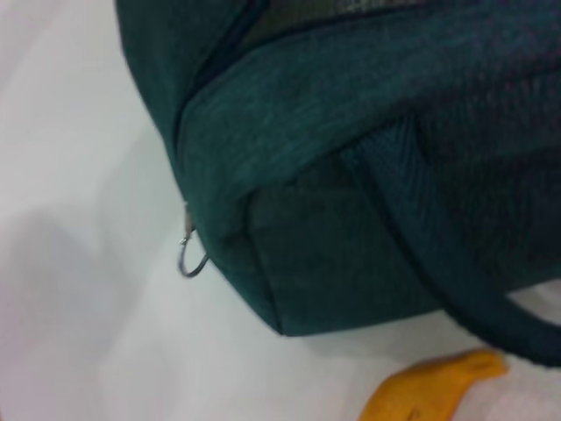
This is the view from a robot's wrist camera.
Prompt: Does point [74, 96] appear closer to the camera than point [73, 358] in this picture?
Response: No

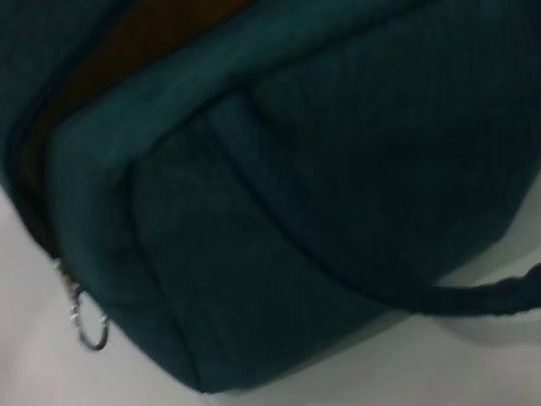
Prompt: Does point [526, 237] appear closer to the camera than point [513, 183] in this picture?
Response: No

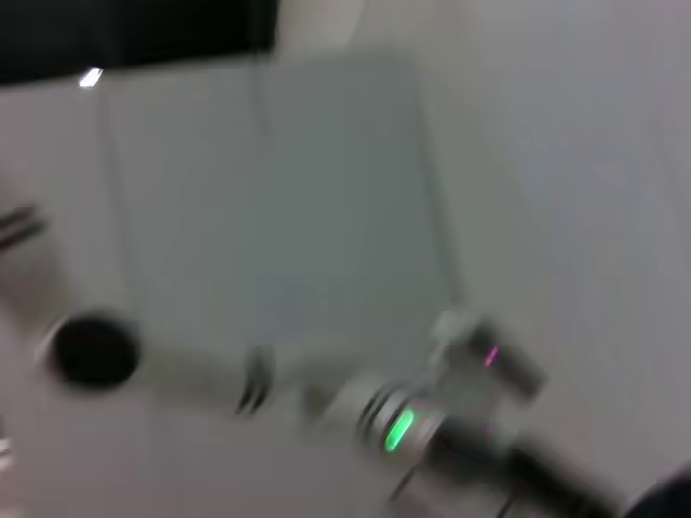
Prompt: Does point [672, 405] appear closer to the camera than point [100, 104] in this picture?
Response: Yes

